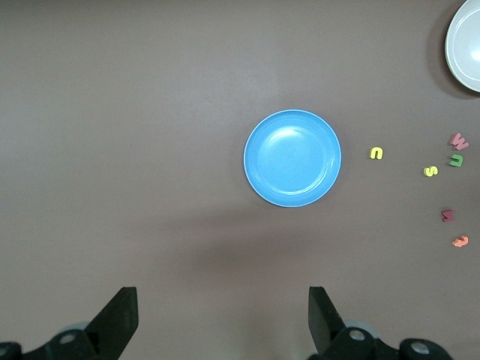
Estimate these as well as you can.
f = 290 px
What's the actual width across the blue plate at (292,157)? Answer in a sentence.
I'd put it at 197 millimeters.
